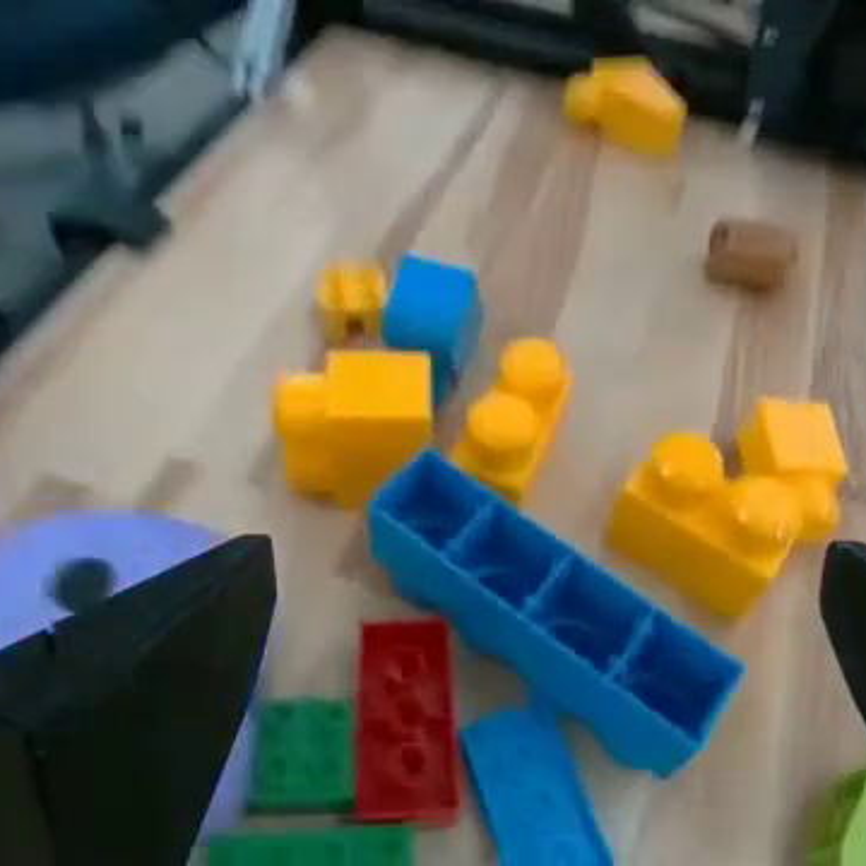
Query: If the green brick at [304, 758] were slid left in the camera's view with the gripper held still, would the two get closer?
Result: No
Query: Would a robot be mistaken if it reported that the green brick at [304, 758] appears right of the yellow brick at [513, 417] in the camera image?
Result: Yes
Query: If the robot collected items in top-down order as shown in the photo, which of the yellow brick at [513, 417] or the green brick at [304, 758] would be collected earlier?
Result: The yellow brick
